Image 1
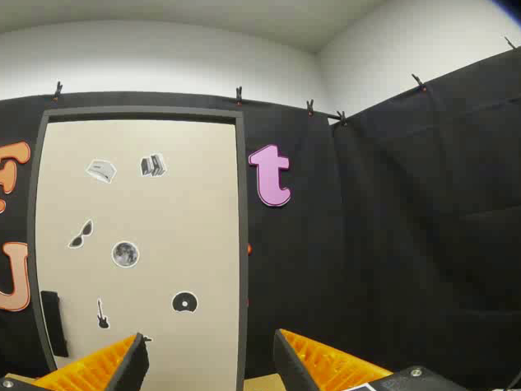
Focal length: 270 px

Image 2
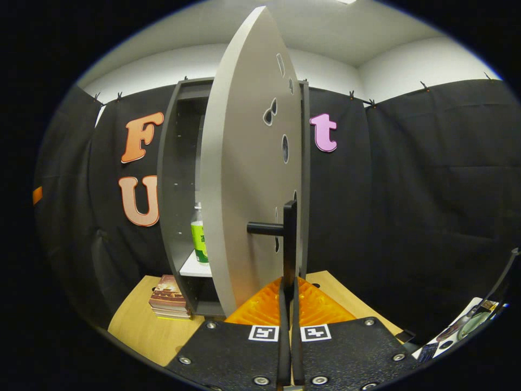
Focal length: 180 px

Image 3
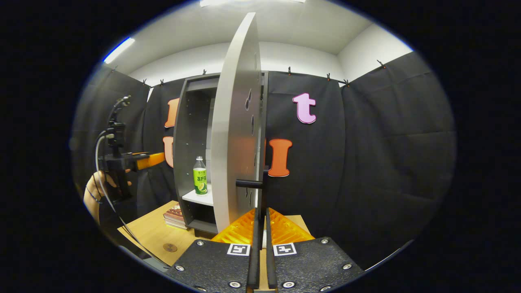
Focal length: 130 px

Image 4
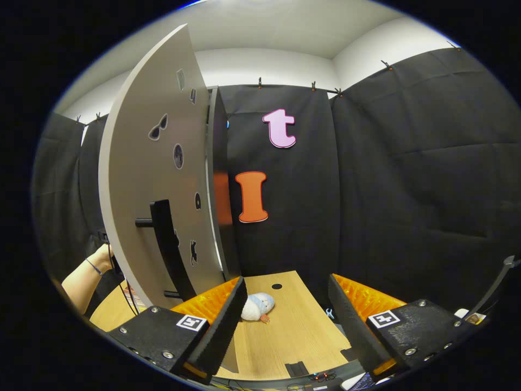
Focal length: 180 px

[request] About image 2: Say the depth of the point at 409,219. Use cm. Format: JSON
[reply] {"result_cm": 57.1}
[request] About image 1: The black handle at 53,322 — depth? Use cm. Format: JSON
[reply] {"result_cm": 23.8}
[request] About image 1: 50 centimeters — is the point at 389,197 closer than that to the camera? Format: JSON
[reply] {"result": false}
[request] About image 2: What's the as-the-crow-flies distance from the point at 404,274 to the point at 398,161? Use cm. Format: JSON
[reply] {"result_cm": 64.9}
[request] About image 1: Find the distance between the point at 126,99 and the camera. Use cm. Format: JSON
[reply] {"result_cm": 94.5}
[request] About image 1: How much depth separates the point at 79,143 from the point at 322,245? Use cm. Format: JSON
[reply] {"result_cm": 79.3}
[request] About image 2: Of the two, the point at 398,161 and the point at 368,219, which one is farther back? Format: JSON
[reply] {"result": "point at 368,219"}
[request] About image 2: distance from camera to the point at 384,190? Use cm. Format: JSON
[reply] {"result_cm": 70.4}
